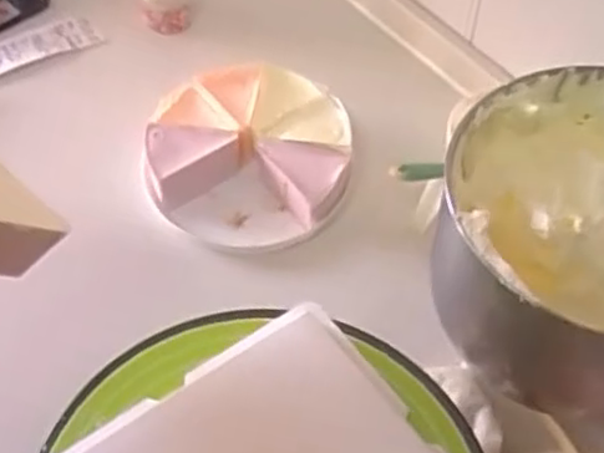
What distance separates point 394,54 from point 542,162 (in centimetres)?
35.7

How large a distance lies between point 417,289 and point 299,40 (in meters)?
0.41

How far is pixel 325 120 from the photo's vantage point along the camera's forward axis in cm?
79.4

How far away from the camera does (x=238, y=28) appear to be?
101.6cm

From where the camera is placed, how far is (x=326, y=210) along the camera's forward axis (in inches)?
29.80

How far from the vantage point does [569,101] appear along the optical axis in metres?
0.62

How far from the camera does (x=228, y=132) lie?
2.535 feet

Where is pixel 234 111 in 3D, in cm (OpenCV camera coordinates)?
(-6.7, -11.5, 80.4)

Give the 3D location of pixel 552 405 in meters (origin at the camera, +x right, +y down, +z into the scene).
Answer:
(0.177, 0.127, 0.581)

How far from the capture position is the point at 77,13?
95.6 cm

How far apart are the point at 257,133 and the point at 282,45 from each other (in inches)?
10.32

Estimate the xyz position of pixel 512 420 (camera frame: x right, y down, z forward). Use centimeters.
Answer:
(16.7, 15.4, 64.9)

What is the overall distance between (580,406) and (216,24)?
660mm

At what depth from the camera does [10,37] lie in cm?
92.1

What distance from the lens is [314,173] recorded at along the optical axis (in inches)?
29.77

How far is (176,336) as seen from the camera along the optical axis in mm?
562
